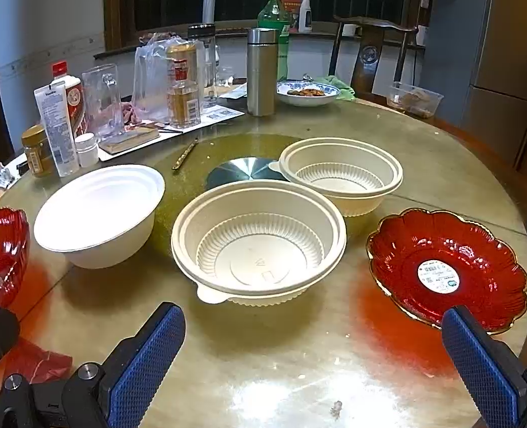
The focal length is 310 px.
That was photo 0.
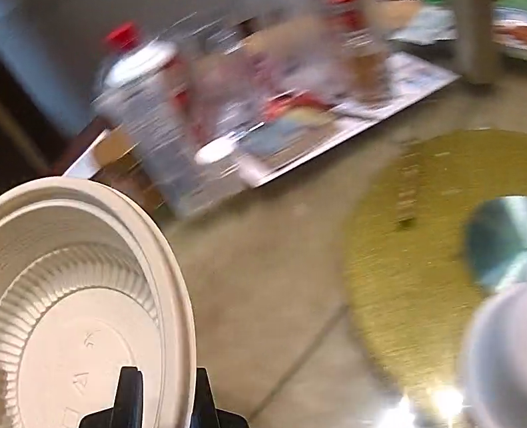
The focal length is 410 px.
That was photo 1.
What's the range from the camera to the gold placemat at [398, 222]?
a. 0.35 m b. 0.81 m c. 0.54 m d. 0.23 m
a. 0.35 m

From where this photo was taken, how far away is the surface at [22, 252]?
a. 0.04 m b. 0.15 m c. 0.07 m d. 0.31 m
b. 0.15 m

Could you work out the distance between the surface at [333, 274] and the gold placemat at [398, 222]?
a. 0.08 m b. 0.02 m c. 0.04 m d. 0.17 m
a. 0.08 m

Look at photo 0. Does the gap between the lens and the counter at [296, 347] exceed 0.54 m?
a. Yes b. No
b. No

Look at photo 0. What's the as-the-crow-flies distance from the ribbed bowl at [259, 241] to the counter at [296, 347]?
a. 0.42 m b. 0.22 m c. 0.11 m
c. 0.11 m

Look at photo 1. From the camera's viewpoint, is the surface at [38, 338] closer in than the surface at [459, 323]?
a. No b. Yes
b. Yes

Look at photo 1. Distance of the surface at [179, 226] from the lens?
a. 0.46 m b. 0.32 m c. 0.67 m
a. 0.46 m

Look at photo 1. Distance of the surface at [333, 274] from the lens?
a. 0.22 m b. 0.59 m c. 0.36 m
c. 0.36 m

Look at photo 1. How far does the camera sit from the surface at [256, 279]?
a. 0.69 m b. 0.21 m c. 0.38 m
c. 0.38 m

